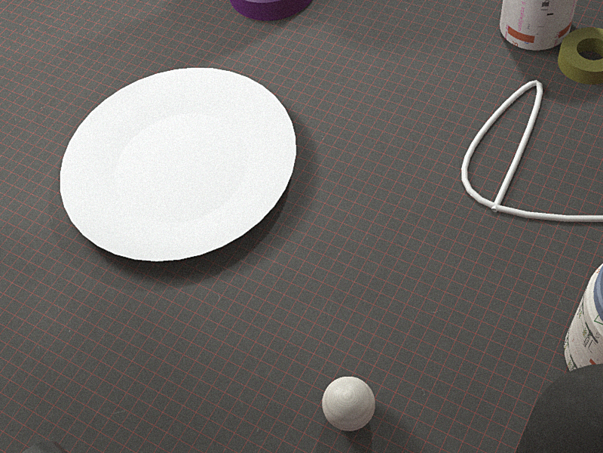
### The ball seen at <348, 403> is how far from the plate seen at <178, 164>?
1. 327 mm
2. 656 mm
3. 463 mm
1

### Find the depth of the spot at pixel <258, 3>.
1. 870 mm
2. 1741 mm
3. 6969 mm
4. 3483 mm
1

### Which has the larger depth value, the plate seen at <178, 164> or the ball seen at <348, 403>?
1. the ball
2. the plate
2

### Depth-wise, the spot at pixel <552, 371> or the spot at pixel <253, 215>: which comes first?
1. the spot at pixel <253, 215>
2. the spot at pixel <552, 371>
2

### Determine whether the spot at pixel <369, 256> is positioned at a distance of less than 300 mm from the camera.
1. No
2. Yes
1

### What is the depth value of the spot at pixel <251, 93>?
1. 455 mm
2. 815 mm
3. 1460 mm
2

